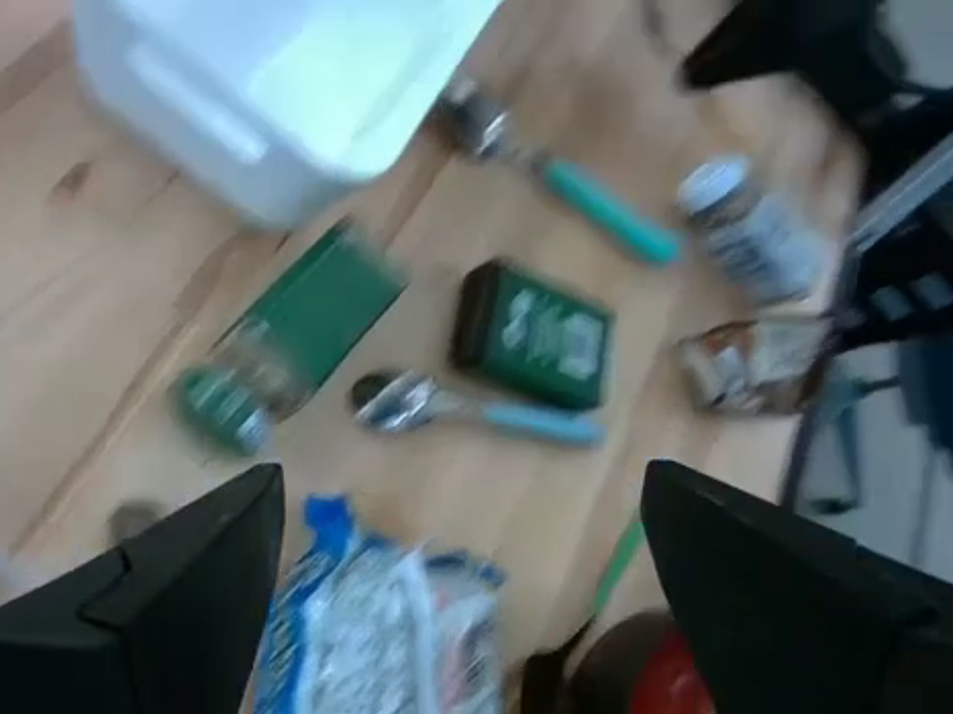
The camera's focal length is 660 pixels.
Were the green spice jar exchanged with an item placed at the very middle of the picture, in which direction, left or right, would the green spice jar be carried?
=> right
Suppose a toy car drives from the green spice jar straight to the photo's right side. Does it have to cross the middle of the photo?
=> yes
